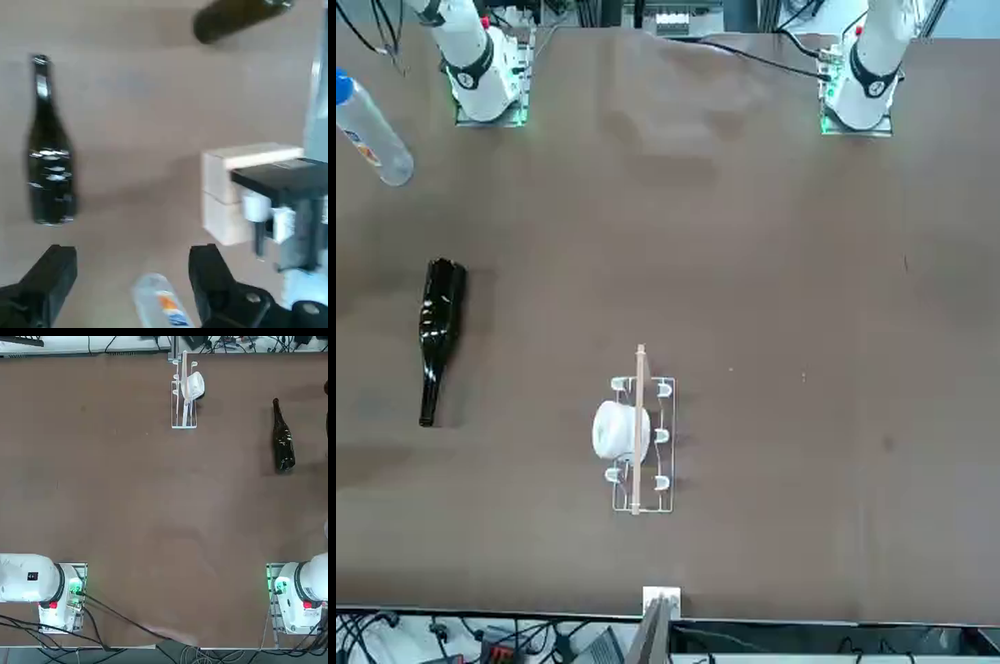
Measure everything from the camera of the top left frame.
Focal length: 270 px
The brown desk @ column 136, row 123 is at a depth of 56.0 centimetres.
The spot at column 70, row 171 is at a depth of 47.0 centimetres.
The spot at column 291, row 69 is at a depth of 66.6 centimetres.
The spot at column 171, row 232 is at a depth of 64.7 centimetres.
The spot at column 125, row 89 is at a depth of 53.7 centimetres.
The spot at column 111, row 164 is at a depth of 55.9 centimetres.
